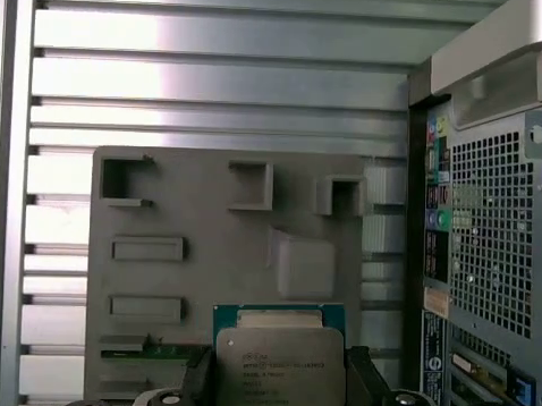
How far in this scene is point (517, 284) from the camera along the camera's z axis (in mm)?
248

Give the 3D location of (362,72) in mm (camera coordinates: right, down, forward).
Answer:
(76, -110, 376)

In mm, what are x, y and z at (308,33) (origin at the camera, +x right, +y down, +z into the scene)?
(32, -141, 371)

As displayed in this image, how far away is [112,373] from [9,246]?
13.0cm

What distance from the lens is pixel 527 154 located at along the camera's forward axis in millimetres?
240

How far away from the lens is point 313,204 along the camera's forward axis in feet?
1.198

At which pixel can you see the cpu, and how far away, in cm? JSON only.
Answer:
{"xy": [278, 380], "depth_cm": 15.0}

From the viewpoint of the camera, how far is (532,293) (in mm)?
236

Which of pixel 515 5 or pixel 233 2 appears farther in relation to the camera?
pixel 233 2

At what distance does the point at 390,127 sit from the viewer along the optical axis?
0.379 m

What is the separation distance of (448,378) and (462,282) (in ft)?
0.319

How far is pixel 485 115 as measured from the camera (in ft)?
0.936

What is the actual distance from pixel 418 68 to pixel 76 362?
0.354m

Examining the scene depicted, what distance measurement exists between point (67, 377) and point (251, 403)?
0.872 ft

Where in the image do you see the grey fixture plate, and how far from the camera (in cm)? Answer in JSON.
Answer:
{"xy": [231, 239], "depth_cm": 36.0}

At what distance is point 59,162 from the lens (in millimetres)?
353

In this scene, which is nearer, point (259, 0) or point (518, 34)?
point (518, 34)

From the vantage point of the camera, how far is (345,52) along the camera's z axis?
0.373 m

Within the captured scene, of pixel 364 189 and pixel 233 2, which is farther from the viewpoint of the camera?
pixel 233 2
